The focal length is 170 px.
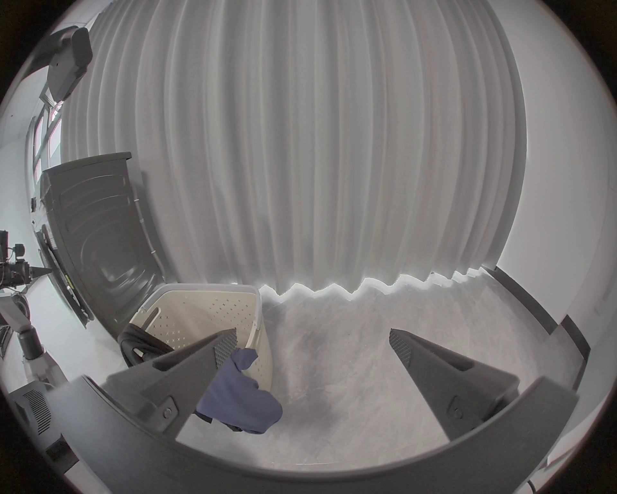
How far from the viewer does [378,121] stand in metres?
0.518

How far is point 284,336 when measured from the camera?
67.6 centimetres

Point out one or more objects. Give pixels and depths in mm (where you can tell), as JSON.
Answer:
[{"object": "navy cloth", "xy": [237, 392], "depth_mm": 230}, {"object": "basket", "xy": [192, 315], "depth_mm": 510}, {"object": "dark baseboard", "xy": [537, 310]}]

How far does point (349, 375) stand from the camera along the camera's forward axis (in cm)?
51.0

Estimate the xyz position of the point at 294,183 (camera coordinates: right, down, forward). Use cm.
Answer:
(-6.0, -26.7, 68.3)

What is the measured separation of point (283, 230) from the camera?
73.3 centimetres

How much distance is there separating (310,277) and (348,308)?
10.01 inches

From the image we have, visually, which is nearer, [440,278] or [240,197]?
[240,197]

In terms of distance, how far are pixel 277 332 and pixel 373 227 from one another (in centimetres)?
64.4

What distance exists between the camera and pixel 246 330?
54.2 cm

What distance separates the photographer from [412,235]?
2.516 feet

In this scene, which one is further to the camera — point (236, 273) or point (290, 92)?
point (236, 273)

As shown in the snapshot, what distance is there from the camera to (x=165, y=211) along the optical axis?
681mm

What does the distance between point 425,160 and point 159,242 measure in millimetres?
1337

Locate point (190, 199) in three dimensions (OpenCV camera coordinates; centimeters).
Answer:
(-54.3, -21.6, 65.7)

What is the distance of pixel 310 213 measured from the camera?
717 millimetres

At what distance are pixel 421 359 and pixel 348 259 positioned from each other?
0.766 metres

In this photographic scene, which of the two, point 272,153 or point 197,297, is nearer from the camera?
point 197,297
